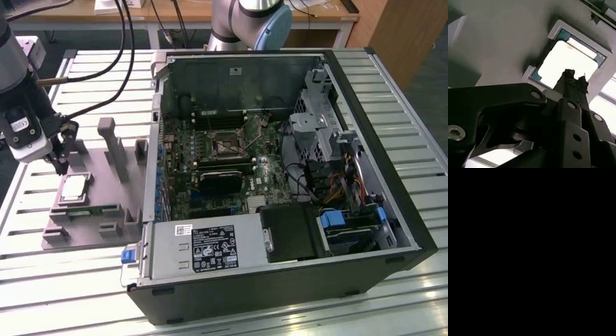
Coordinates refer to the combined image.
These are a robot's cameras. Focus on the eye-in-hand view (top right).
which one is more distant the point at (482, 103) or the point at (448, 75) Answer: the point at (448, 75)
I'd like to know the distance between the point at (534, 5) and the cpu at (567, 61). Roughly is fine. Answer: 5 centimetres
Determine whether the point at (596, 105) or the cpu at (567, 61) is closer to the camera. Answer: the cpu at (567, 61)
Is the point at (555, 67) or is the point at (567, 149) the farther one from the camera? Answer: the point at (555, 67)
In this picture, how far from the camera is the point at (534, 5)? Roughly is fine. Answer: 21 centimetres
